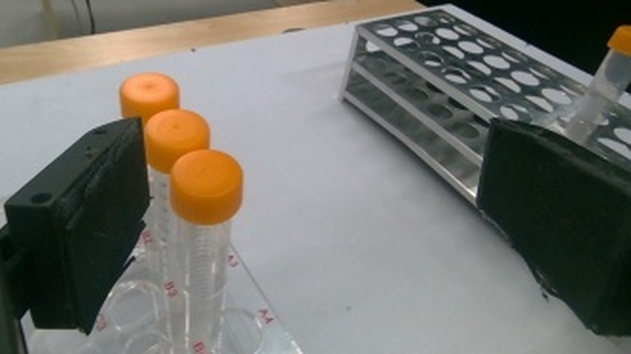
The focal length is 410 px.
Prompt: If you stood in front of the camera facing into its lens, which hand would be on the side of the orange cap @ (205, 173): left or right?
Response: Right

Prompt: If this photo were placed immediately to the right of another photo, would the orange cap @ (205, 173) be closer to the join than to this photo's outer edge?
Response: Yes

